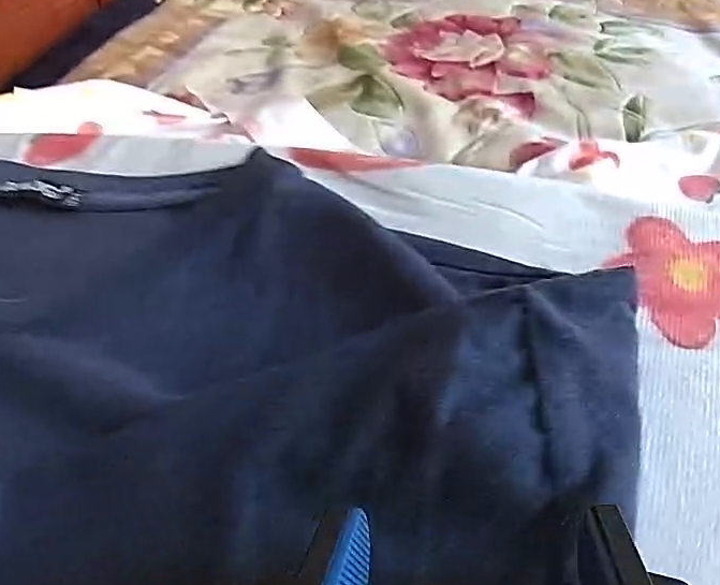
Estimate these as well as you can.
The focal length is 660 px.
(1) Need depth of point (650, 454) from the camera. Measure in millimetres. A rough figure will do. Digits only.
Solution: 152
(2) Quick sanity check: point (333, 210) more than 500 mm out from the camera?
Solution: No
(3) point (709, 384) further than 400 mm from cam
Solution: No
